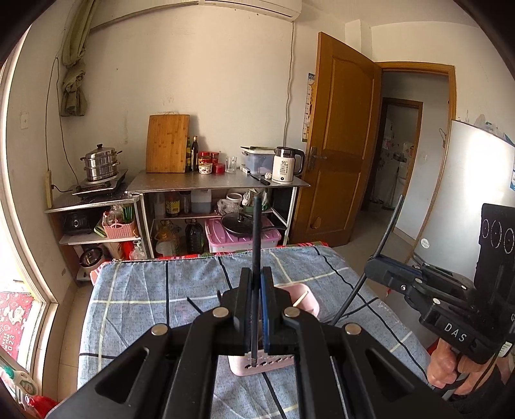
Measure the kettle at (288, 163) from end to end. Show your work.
Real span: about 24.3 cm
Endpoints: (286, 183), (290, 147)
Apparent span = sqrt((290 - 286)^2 + (183 - 147)^2) = 36 px
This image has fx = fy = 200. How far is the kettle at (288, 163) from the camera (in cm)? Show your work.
Distance = focal length * real span / apparent span = 200 * 24.3 / 36 = 135.0 cm
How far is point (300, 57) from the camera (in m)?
1.287
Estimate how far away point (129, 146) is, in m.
1.217
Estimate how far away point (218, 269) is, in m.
0.542
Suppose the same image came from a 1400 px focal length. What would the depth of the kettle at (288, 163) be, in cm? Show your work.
Distance = focal length * real span / apparent span = 1400 * 24.3 / 36 = 945.0 cm
